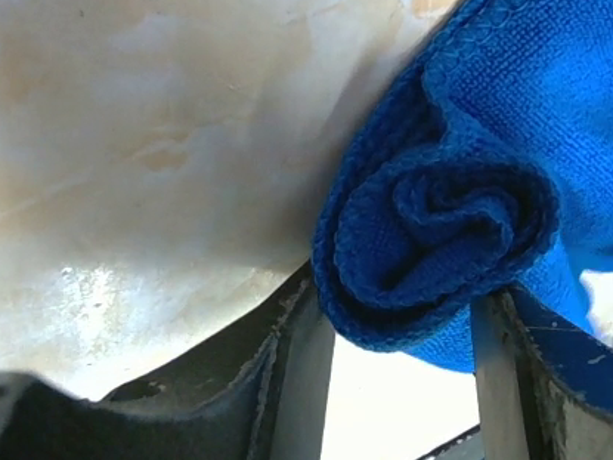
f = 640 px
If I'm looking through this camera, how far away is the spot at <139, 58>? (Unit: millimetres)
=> About 91 mm.
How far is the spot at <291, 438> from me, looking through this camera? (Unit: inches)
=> About 3.8 in.
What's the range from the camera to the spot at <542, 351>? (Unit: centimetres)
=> About 8.5 cm.
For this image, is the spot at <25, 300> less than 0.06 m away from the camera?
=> No.
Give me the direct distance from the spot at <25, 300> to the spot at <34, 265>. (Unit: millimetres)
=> About 8 mm.
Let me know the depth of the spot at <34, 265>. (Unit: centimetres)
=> About 10.8 cm.
